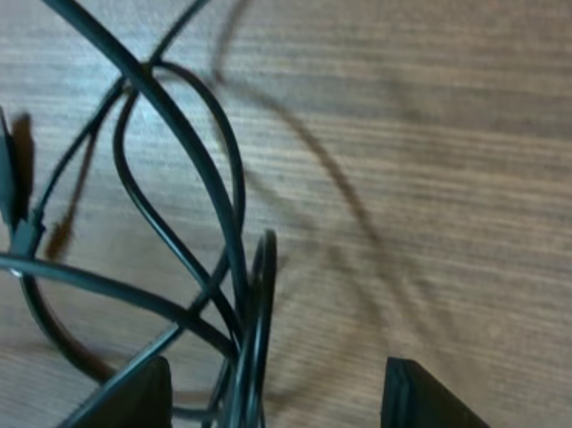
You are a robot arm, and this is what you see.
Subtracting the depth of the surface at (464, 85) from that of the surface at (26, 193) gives 56 mm.
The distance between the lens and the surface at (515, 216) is 152 mm.
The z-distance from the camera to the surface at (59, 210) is 207 mm.
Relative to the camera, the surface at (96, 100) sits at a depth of 201 mm.
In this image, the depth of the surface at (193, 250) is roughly 186 mm.
